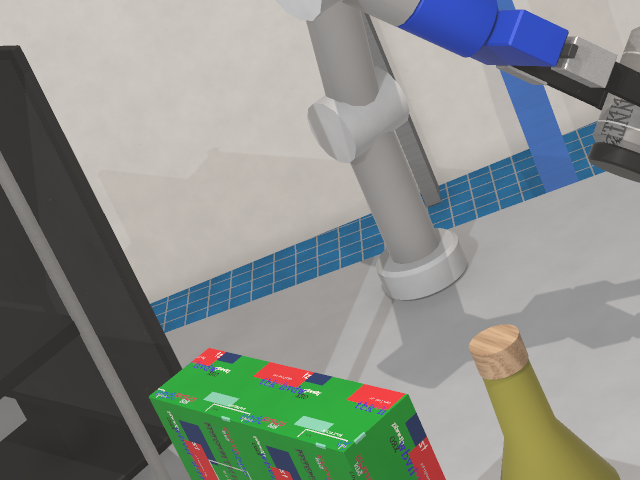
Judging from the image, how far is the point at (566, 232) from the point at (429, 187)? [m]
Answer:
1.90m.
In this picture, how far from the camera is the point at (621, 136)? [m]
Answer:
1.32m.
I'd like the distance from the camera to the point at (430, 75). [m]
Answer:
3.62m.
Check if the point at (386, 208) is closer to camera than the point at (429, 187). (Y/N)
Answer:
Y.
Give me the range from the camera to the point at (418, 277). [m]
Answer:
1.70m.
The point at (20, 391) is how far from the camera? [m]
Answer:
1.65m.
